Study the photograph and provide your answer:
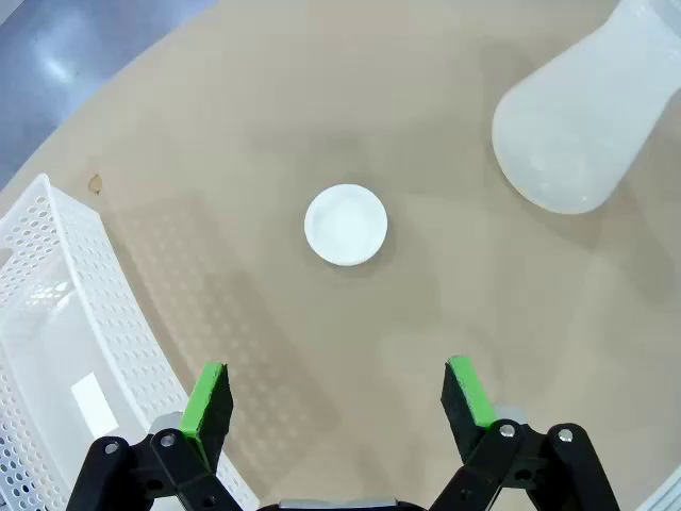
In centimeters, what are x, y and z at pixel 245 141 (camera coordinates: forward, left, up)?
(27.2, 7.1, 9.1)

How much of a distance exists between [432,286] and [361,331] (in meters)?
0.055

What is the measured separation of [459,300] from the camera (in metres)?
0.243

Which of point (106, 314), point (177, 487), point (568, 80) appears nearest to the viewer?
point (177, 487)

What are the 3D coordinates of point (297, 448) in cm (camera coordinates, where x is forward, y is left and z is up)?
(24.1, 2.9, -12.6)

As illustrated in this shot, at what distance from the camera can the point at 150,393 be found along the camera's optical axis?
0.212 meters

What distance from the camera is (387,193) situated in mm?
257

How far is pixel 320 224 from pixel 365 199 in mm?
34

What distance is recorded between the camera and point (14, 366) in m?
0.273

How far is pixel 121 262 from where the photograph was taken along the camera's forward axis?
0.271m

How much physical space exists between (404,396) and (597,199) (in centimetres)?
18.9

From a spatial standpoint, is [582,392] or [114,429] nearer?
[582,392]

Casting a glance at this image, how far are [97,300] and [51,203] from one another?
0.244 ft

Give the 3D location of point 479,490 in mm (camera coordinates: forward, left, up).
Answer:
(73, -32, -51)

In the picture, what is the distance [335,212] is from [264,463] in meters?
0.181

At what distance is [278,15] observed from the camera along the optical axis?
287 mm

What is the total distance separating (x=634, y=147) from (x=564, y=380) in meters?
0.160

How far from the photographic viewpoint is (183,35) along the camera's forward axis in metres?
0.295

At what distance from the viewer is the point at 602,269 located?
0.234 m

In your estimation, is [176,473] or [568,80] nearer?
[176,473]

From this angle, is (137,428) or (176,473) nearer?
(176,473)

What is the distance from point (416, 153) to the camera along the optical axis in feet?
0.847

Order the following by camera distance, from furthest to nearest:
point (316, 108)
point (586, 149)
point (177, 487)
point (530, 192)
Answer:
point (316, 108), point (530, 192), point (586, 149), point (177, 487)
